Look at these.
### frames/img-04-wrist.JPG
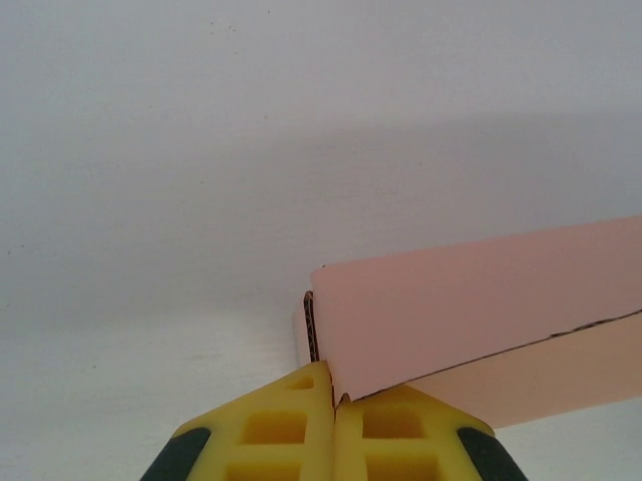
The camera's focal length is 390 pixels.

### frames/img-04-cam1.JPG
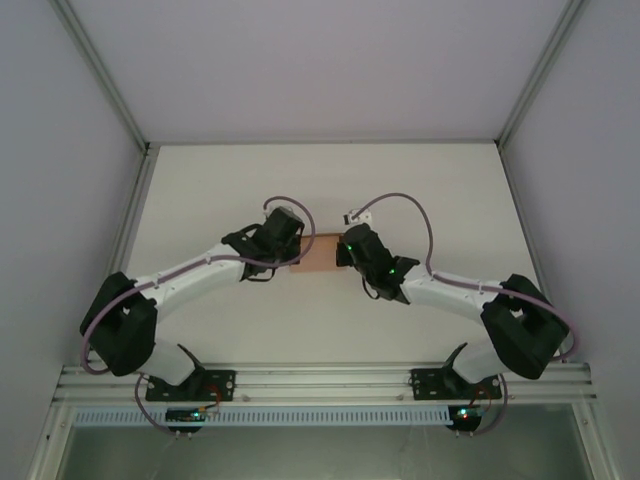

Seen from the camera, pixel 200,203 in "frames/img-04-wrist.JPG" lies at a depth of 0.199 m.
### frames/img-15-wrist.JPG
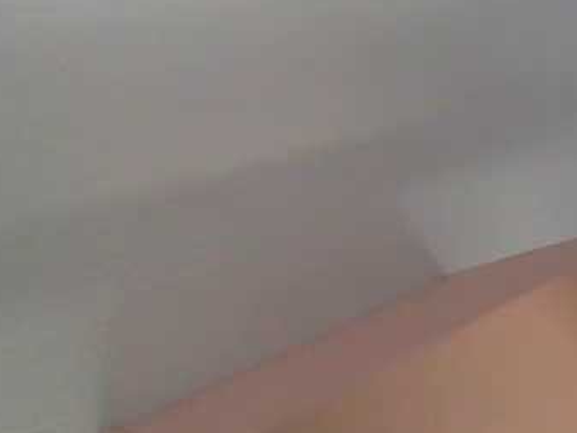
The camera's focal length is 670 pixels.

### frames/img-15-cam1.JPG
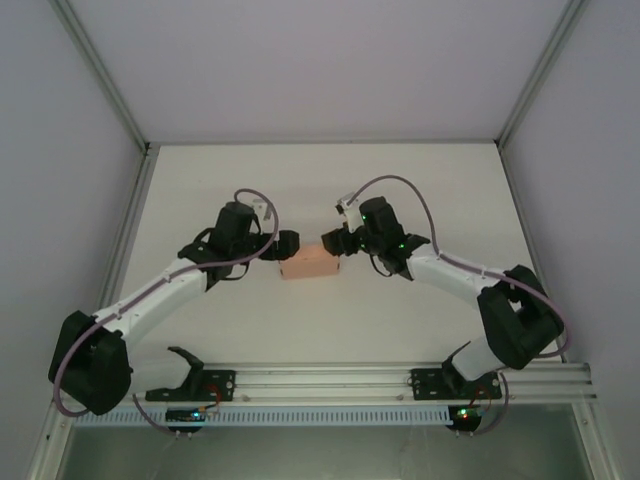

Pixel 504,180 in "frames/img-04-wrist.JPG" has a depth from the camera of 0.224 m.
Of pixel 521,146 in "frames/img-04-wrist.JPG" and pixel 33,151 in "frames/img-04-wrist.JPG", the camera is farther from pixel 521,146 in "frames/img-04-wrist.JPG".
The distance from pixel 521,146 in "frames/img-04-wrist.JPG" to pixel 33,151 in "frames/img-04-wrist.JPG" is 0.263 m.
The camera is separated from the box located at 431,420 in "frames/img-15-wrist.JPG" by 0.144 m.
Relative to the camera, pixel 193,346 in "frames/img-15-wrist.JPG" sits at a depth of 0.236 m.
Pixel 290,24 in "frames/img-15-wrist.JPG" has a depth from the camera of 0.291 m.
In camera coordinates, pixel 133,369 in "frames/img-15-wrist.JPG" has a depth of 0.226 m.
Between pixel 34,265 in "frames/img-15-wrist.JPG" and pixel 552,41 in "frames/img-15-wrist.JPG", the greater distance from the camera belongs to pixel 552,41 in "frames/img-15-wrist.JPG".
